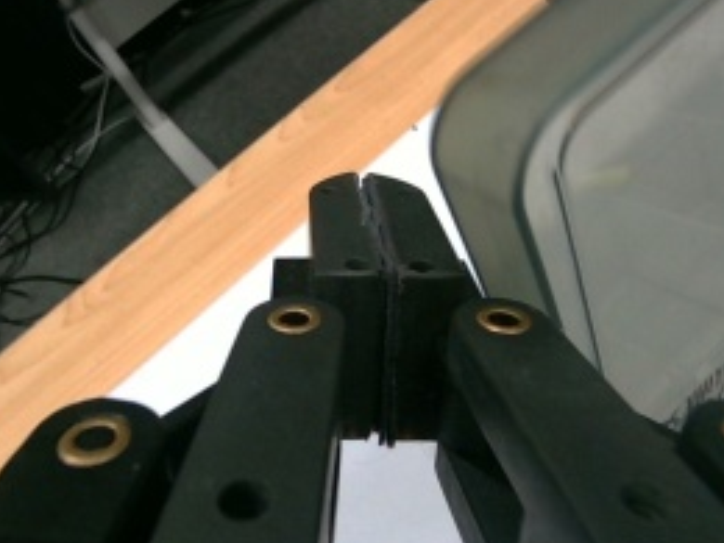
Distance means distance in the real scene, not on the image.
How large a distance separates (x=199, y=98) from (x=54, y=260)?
0.57 m

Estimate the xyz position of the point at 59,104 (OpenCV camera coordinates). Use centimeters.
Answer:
(-88.0, -48.6, 167.0)

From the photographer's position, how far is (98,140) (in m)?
1.65

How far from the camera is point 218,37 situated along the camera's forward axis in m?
1.75

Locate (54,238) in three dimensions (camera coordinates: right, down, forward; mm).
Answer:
(-776, -84, 1460)

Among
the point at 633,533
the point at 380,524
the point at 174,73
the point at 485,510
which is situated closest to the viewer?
the point at 633,533

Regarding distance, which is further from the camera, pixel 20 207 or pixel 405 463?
pixel 20 207

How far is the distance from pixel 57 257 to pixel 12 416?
1254 mm

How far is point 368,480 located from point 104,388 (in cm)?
15.3

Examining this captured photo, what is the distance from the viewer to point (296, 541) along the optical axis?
0.159 feet

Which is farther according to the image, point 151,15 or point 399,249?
point 151,15

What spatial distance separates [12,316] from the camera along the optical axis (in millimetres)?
1334

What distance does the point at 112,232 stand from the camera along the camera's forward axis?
140.3 cm

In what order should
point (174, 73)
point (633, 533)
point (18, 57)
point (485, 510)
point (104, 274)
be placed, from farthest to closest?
1. point (174, 73)
2. point (18, 57)
3. point (104, 274)
4. point (485, 510)
5. point (633, 533)

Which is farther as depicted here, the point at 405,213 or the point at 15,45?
the point at 15,45

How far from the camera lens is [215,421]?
0.196 feet

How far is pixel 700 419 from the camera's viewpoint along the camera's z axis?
0.07 meters

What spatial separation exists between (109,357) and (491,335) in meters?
0.27

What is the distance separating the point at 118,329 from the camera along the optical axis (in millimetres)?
311

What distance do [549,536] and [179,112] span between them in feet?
5.50

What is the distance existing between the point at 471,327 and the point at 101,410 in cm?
4.5

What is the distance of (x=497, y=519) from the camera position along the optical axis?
0.245 ft

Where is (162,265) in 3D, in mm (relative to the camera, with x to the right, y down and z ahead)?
(-111, -3, 329)
